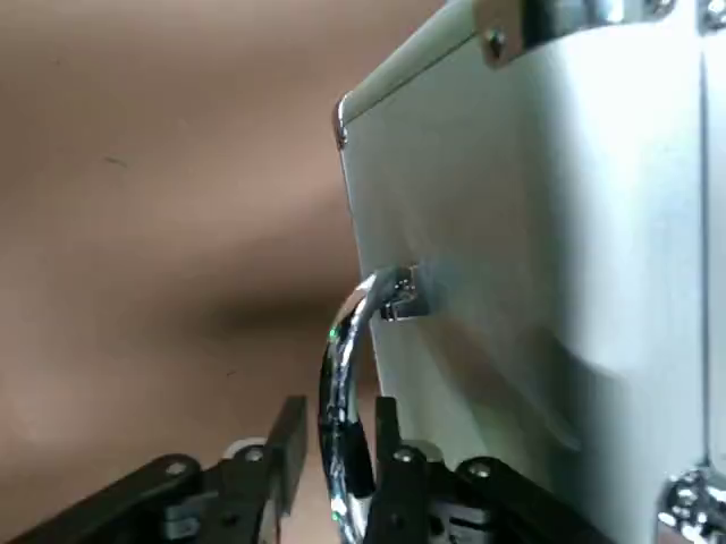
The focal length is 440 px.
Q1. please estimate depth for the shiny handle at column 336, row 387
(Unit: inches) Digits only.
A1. 5.7

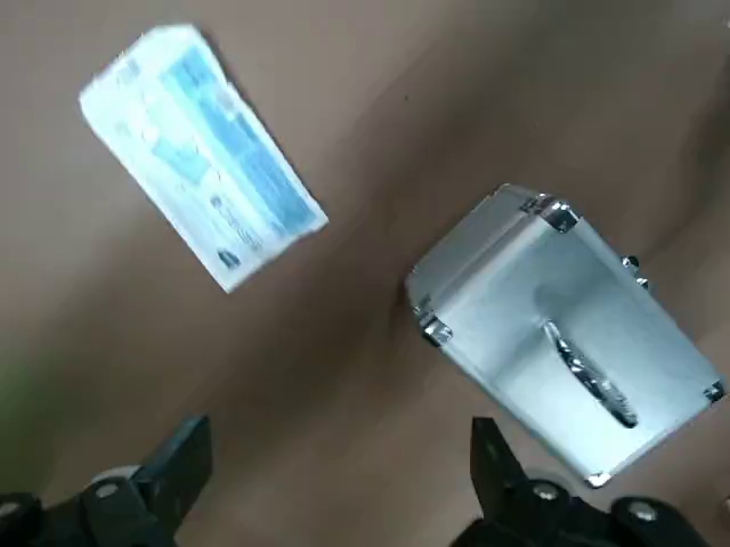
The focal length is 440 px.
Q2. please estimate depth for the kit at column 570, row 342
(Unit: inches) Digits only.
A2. 14.6

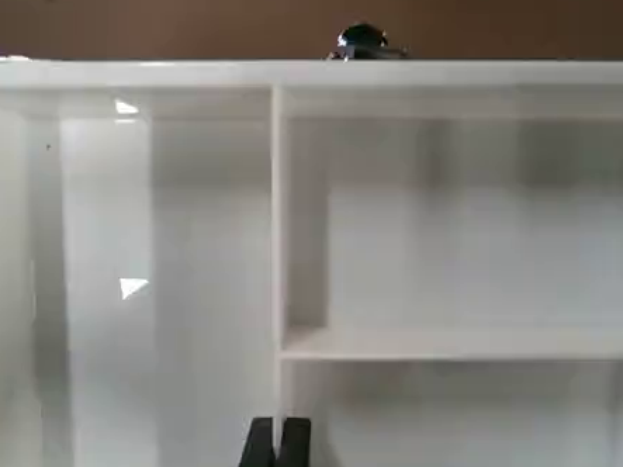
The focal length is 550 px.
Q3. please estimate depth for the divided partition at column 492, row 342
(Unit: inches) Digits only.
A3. 6.4

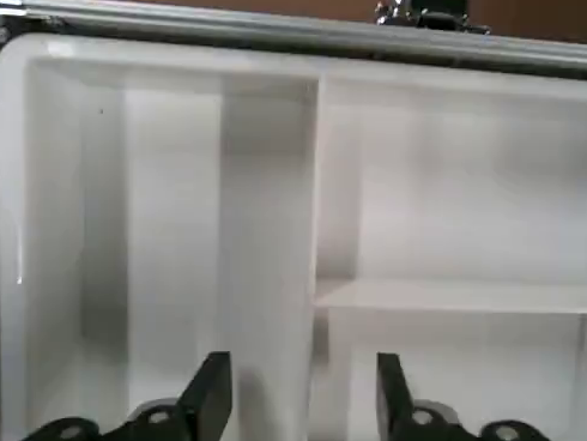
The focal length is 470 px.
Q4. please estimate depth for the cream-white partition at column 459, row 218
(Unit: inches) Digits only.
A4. 6.6

